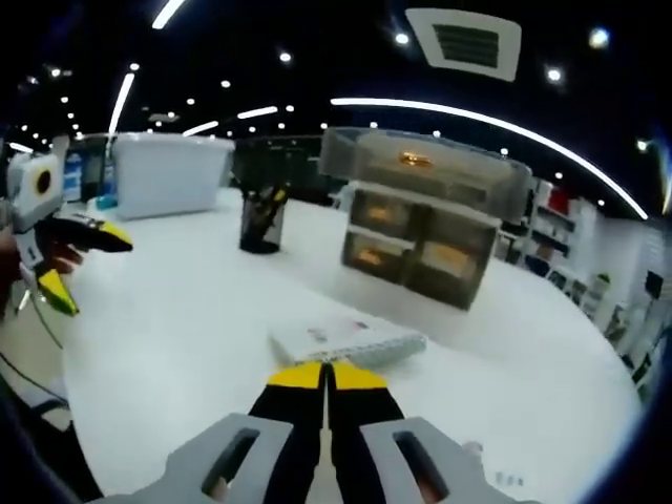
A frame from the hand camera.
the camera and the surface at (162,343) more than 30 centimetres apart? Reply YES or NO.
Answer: NO
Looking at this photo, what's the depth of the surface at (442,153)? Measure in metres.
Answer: 0.171 metres or so.
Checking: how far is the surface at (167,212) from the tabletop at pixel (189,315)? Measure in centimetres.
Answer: ~53.5 centimetres
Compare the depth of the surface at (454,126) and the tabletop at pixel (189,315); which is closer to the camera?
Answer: The tabletop at pixel (189,315) is closer to the camera.
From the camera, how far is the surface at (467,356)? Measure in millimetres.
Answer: It's roughly 194 millimetres from the lens.
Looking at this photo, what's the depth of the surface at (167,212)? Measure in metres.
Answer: It's roughly 0.536 metres from the lens.
